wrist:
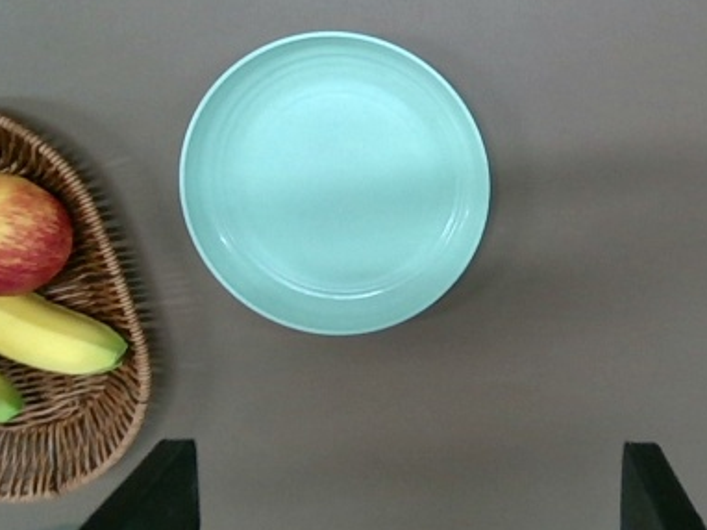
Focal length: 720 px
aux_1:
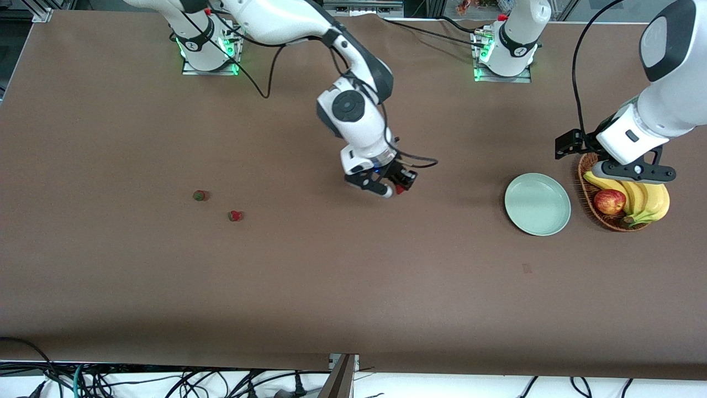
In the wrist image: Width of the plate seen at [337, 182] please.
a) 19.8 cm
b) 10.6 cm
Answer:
a
